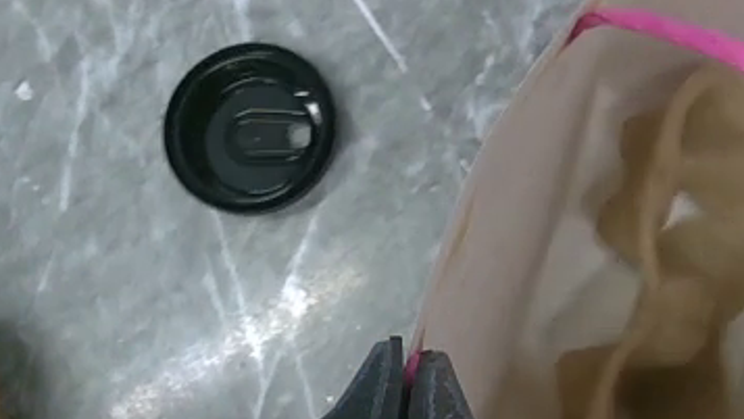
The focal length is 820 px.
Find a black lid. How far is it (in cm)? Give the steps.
Pixel: (251, 117)
Opposite edges: (165, 128), (336, 128)
Apparent span = 336 - 165 = 171 px
Physical span ~ 8.7 cm
Depth = focal length * physical span / apparent span = 820 * 8.7 / 171 = 41.7 cm
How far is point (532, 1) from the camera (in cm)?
44.0
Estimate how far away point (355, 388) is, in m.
0.119
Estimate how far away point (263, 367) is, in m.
0.426
